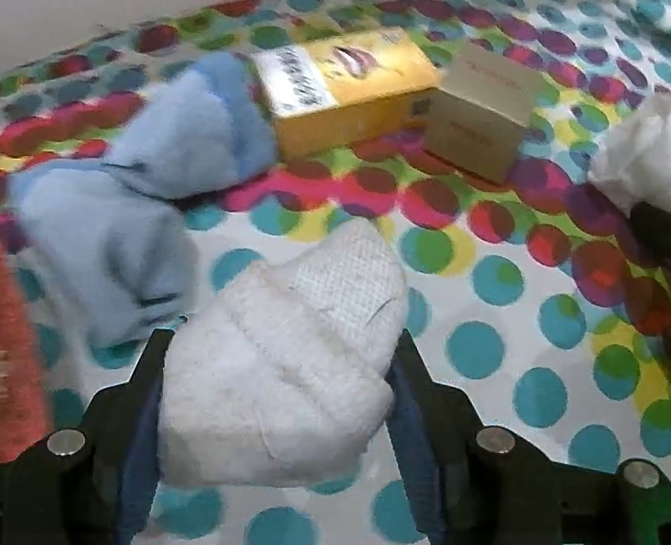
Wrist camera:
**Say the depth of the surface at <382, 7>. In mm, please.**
approx. 310 mm

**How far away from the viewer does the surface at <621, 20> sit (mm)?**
approx. 324 mm

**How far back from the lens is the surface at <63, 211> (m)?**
approx. 0.178 m

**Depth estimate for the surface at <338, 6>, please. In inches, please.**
approx. 12.1 in

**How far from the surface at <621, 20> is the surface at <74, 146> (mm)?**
approx. 398 mm

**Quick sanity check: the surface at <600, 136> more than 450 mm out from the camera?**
no

